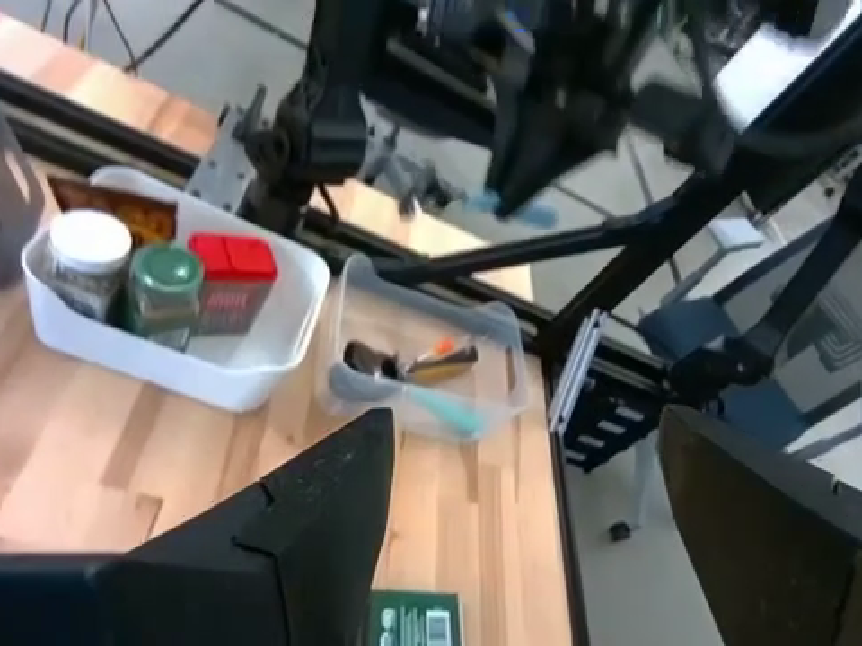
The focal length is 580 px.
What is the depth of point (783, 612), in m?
0.070
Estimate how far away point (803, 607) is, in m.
0.067
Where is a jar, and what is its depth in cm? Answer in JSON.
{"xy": [90, 241], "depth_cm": 37.7}
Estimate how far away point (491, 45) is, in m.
0.353
